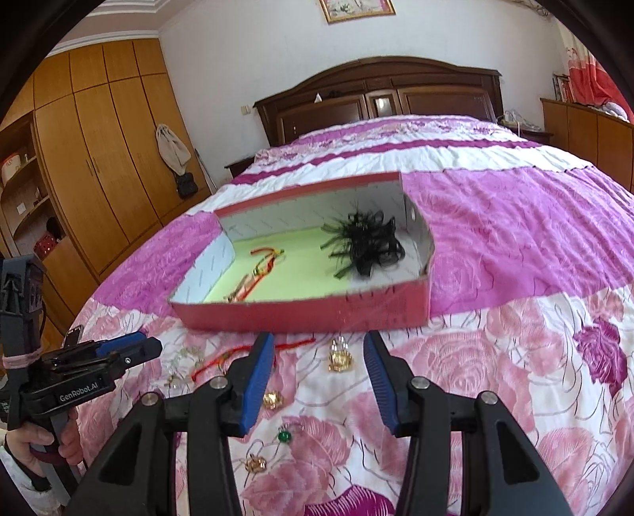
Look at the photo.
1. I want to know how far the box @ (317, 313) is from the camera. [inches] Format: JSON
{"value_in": 7.5}
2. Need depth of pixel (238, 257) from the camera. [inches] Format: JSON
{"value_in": 14.6}
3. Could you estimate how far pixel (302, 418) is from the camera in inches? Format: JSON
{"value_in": 6.0}
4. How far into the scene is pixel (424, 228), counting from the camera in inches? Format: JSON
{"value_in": 8.7}
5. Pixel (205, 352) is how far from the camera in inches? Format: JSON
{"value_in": 8.9}
